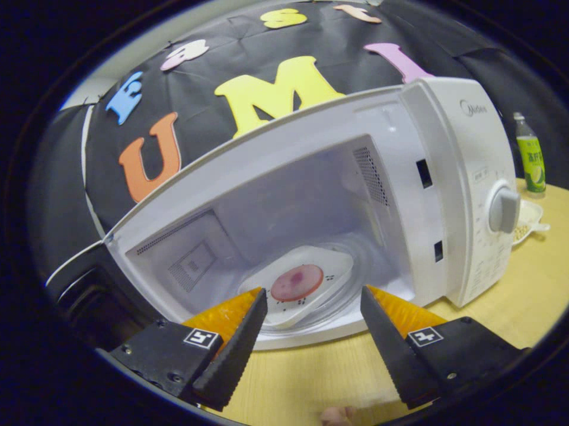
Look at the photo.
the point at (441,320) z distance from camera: 0.061 metres
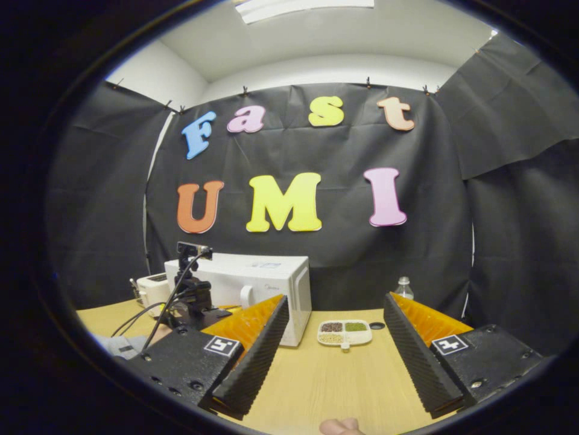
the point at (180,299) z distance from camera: 0.317 metres
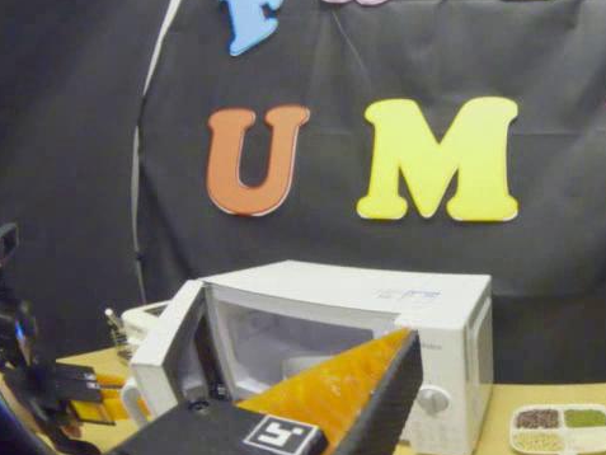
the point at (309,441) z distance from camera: 0.081 metres
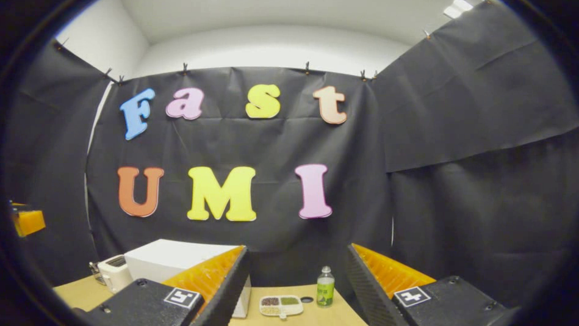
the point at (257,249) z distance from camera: 0.825 metres
